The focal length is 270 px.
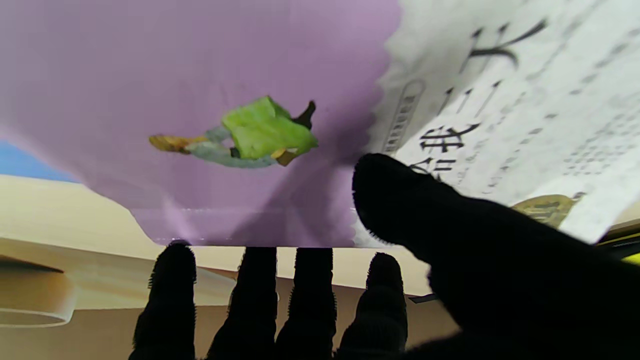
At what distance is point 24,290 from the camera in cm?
27.4

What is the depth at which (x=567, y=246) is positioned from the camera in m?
0.049

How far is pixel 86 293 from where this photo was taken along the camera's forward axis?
31.2 centimetres

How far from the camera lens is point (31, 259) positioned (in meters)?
0.292

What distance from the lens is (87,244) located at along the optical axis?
272 millimetres

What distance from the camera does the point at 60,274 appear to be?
30.3 cm

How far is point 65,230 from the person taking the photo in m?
0.241

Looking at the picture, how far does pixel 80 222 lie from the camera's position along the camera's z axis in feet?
0.743
